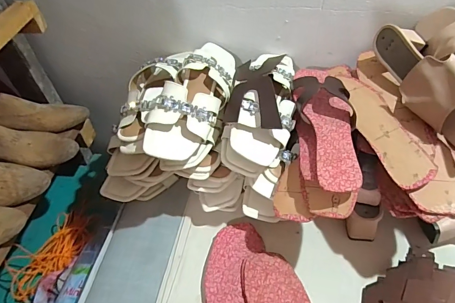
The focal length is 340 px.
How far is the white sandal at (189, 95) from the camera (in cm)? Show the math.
Endpoints: (209, 42), (172, 162)
Real span: about 20.5 cm
Span in the image = sqrt((209 - 172)^2 + (162 - 42)^2) = 126 px
Distance from the camera = focal length * real span / span in the image = 340 * 20.5 / 126 = 55.3 cm
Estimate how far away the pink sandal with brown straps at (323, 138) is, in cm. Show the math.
Endpoints: (321, 70), (332, 191)
Real span: about 18.4 cm
Span in the image = sqrt((332 - 321)^2 + (191 - 70)^2) = 121 px
Distance from the camera = focal length * real span / span in the image = 340 * 18.4 / 121 = 51.7 cm
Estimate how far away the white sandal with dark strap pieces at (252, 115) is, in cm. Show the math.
Endpoints: (265, 53), (254, 177)
Real span: about 21.0 cm
Span in the image = sqrt((265 - 254)^2 + (177 - 53)^2) = 124 px
Distance from the camera = focal length * real span / span in the image = 340 * 21.0 / 124 = 57.6 cm
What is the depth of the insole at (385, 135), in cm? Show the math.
Endpoints: (341, 75), (420, 187)
Real span: about 20.9 cm
Span in the image = sqrt((420 - 341)^2 + (187 - 75)^2) = 137 px
Distance from the camera = focal length * real span / span in the image = 340 * 20.9 / 137 = 51.9 cm
